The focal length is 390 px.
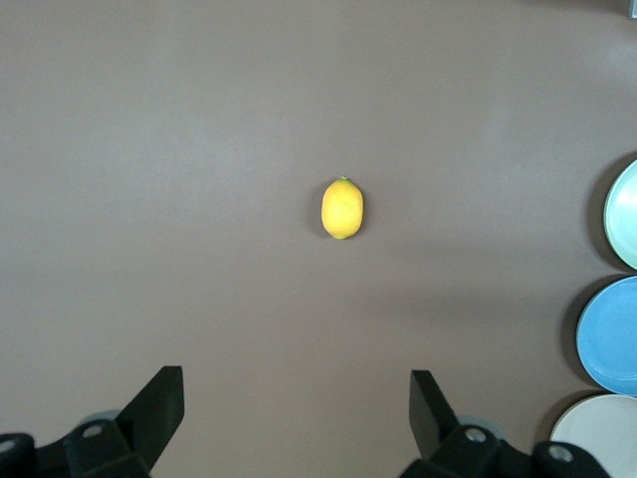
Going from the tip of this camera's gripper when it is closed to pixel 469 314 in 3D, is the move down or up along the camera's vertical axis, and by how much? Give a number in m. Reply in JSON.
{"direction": "down", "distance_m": 0.054}

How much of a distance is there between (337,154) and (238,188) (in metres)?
0.166

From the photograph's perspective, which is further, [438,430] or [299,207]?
[299,207]

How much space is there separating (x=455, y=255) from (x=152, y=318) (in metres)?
0.507

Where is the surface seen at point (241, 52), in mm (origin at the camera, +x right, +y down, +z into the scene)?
(-123, -292, 587)

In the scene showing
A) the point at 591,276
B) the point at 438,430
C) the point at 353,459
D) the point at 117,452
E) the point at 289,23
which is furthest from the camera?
the point at 353,459

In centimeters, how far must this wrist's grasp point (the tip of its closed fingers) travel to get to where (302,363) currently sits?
50.1

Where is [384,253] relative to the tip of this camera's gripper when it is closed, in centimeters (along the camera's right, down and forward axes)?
(11.2, -4.6, 45.7)

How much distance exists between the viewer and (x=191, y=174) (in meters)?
0.610

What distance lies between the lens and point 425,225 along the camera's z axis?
2.017ft

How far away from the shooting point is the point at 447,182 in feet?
1.990

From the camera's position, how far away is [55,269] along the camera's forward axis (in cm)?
63.1

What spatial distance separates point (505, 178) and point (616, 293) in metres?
0.256

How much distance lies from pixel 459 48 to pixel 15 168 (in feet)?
2.372

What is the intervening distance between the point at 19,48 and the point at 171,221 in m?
0.348

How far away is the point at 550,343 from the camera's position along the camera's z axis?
2.083ft

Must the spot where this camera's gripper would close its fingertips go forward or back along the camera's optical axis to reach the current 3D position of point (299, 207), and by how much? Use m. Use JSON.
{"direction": "forward", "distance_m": 0.450}

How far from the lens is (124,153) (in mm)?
608

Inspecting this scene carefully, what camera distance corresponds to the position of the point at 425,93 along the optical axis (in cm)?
59.1

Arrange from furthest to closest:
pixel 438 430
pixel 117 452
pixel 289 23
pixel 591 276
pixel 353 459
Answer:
pixel 353 459
pixel 591 276
pixel 289 23
pixel 438 430
pixel 117 452

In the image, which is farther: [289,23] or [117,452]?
[289,23]

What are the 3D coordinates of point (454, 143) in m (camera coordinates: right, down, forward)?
(0.207, -0.155, 0.599)

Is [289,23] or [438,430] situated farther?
[289,23]

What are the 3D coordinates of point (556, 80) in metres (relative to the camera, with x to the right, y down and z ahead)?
(0.361, -0.250, 0.586)

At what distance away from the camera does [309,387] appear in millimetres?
650

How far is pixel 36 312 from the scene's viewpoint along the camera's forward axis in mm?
640

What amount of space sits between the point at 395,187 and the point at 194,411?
0.506 m
